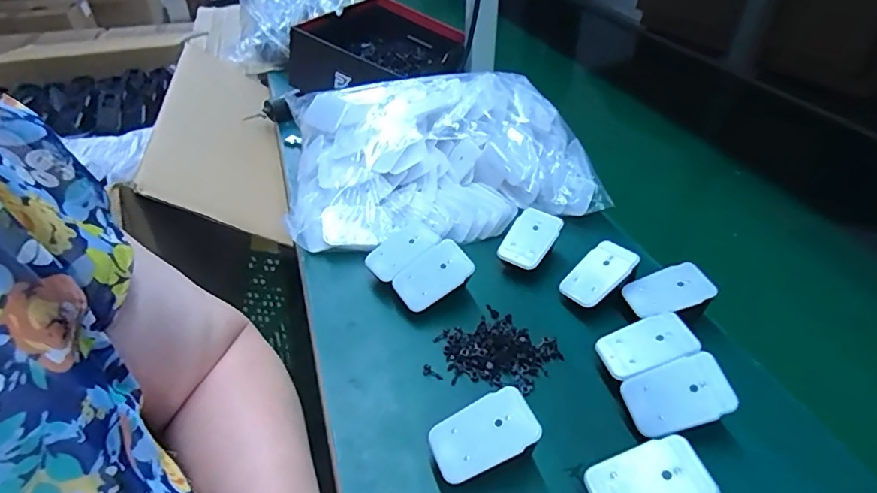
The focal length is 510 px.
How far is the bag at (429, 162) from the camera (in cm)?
61.9
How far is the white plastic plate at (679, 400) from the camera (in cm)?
36.5
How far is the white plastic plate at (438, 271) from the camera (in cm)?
46.6
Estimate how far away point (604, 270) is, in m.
0.465
